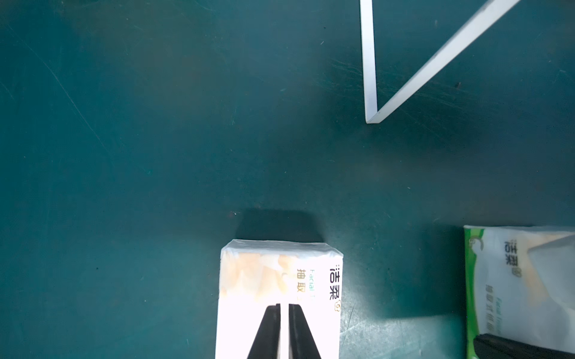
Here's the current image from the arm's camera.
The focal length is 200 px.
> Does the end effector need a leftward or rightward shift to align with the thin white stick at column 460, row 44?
Right
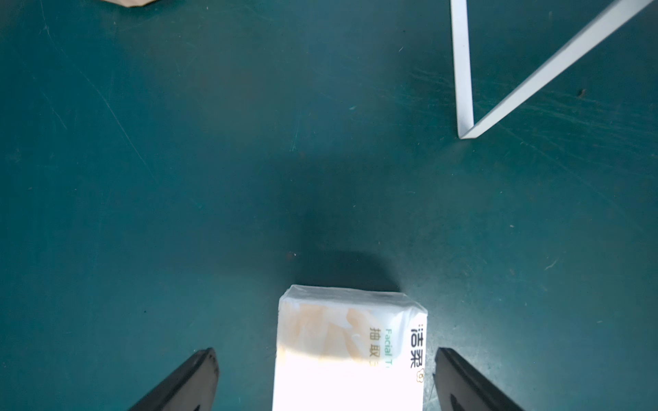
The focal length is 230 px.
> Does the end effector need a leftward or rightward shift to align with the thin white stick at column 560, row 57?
Right
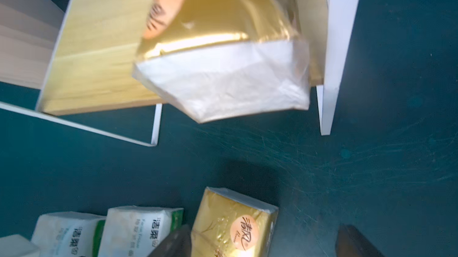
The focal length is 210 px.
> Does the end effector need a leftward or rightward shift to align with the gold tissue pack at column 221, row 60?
Left
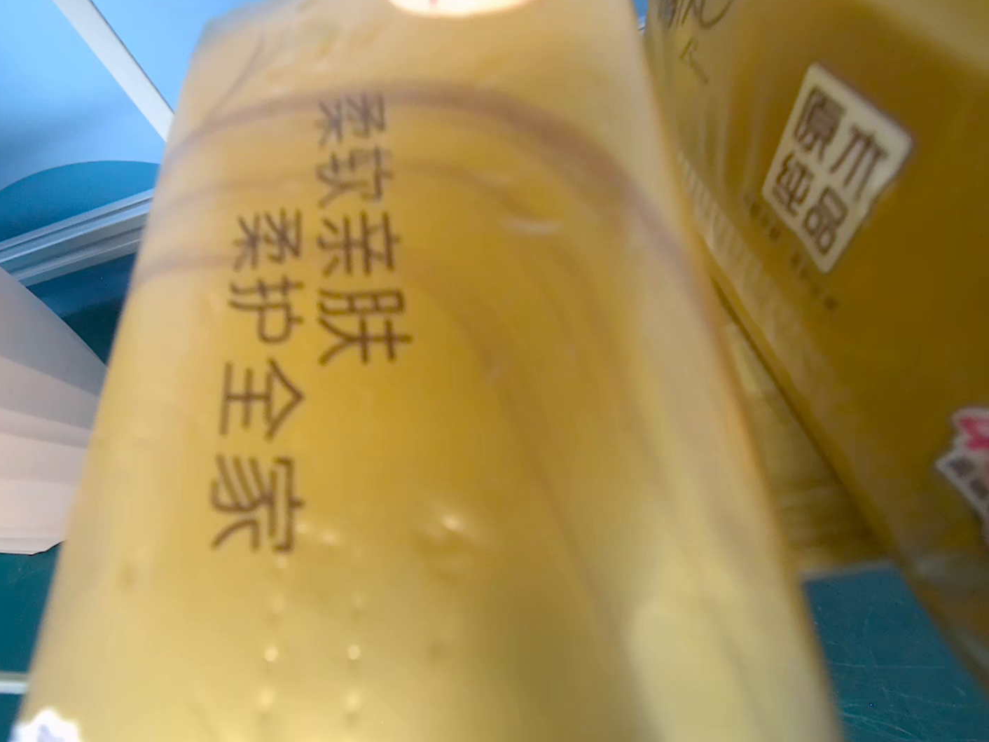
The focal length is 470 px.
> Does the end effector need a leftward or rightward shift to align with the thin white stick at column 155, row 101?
Left
